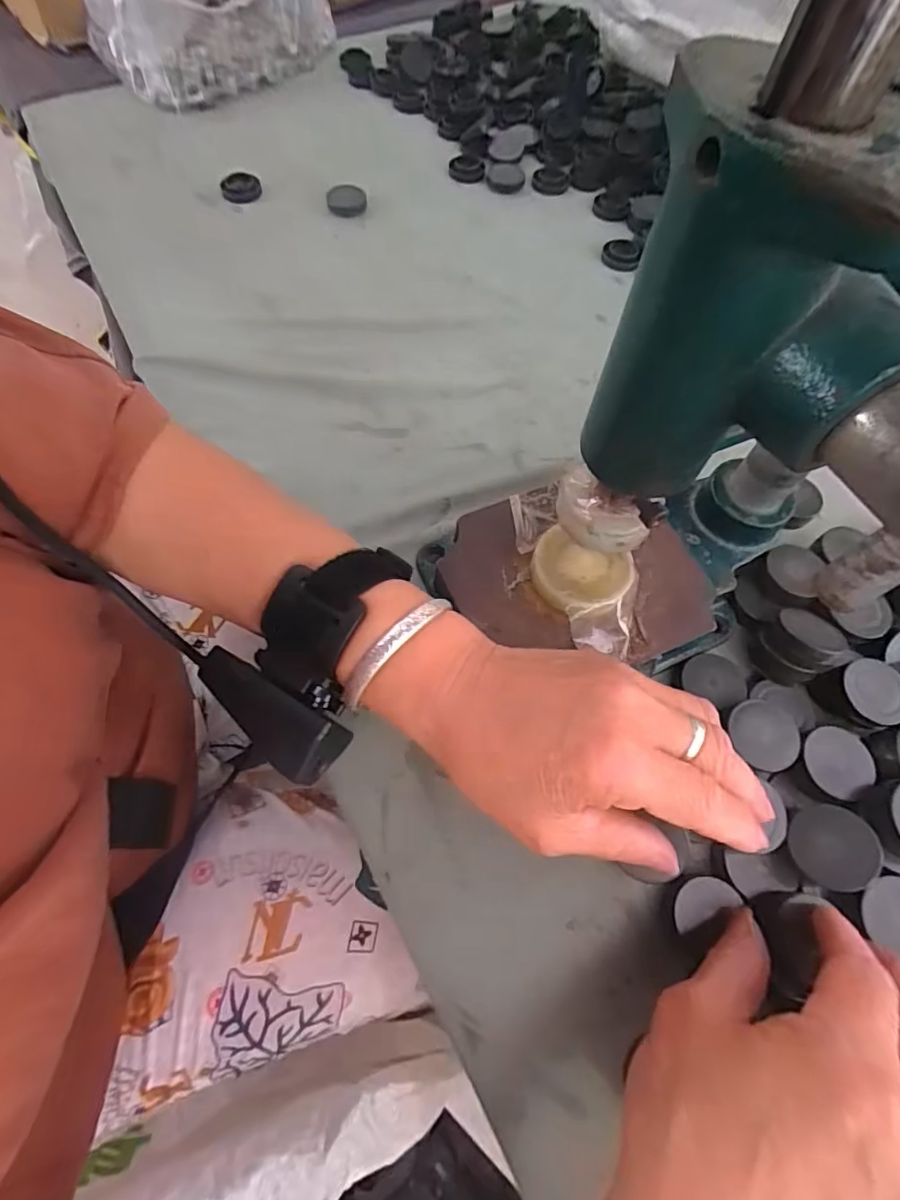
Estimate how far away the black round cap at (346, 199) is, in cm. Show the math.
Edge pixels: (325, 201), (367, 201)
Real span ≈ 3.5 cm
Span in the image = 367 − 325 = 42 px
Focal length ≈ 530 px
Distance = focal length × real span ÷ span in the image = 530 × 3.5 ÷ 42 = 44.2 cm
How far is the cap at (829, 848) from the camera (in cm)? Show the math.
Edge pixels: (787, 849), (882, 849)
Real span ≈ 4.1 cm
Span in the image = 882 − 787 = 95 px
Distance = focal length × real span ÷ span in the image = 530 × 4.1 ÷ 95 = 22.9 cm
